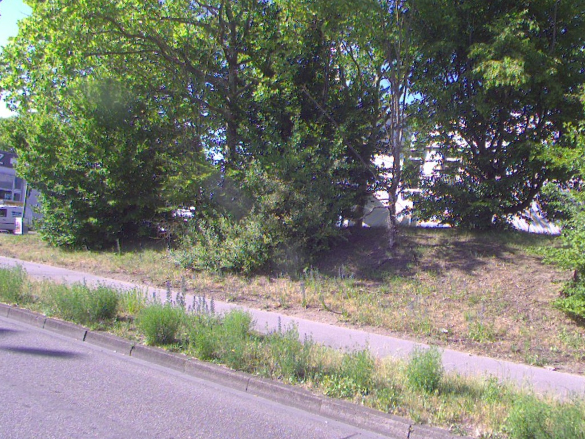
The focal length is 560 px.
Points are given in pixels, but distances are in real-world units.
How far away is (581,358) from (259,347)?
5.05 meters

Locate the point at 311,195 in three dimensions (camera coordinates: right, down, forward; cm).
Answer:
(53, -59, 1481)

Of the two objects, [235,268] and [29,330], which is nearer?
[29,330]

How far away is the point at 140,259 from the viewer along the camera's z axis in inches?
640

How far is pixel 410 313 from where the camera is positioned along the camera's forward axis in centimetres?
1012

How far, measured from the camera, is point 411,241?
1472cm

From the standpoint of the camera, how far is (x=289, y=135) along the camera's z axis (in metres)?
17.6

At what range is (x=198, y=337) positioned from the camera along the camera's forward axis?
7.30 metres

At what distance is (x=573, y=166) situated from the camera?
1097 centimetres

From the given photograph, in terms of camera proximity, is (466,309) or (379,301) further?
(379,301)

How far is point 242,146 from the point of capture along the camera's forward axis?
17.8 m

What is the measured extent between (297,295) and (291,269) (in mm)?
1748

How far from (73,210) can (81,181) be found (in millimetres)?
876

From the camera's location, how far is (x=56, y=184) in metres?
19.1

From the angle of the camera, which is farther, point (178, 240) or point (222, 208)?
point (178, 240)

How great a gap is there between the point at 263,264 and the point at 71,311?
585cm

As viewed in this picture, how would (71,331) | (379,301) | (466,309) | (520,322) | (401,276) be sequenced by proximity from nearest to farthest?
1. (71,331)
2. (520,322)
3. (466,309)
4. (379,301)
5. (401,276)

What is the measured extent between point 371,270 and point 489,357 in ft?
15.9

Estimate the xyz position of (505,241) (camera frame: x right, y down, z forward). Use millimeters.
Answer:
(5420, 534, 13867)

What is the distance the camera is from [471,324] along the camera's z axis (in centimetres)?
1002

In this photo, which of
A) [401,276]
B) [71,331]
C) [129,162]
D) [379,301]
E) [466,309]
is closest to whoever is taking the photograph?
[71,331]

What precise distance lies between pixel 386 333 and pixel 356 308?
4.46 feet

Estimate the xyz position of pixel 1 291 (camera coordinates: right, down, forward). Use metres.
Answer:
(-4.80, 1.17, 9.89)
